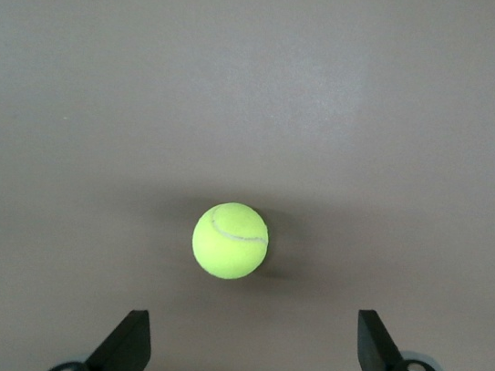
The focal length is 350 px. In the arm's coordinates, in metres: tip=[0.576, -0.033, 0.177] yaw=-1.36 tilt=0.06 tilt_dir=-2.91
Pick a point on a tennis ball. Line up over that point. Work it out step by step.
Tennis ball: at (231, 233)
Where the gripper would land: (265, 230)
Gap right in the image ≈ -0.028 m
Gap up in the image ≈ 0.003 m
Image right, in the arm's axes = (cos(yaw), sin(yaw)) = (cos(-1.36), sin(-1.36)) = (0.209, -0.978)
Image up, in the arm's axes = (-sin(yaw), cos(yaw)) = (0.978, 0.209)
Move = gap right × image right + gap up × image up = -0.028 × (0.209, -0.978) + 0.003 × (0.978, 0.209) = (-0.003, 0.028) m
Target = tip + move = (0.576, -0.033) + (-0.003, 0.028) = (0.573, -0.005) m
Distance to move = √((-0.003)² + 0.028²) = 0.028 m
Lined up to begin with (within 0.02 m)? 0.028 ≥ 0.02, so no
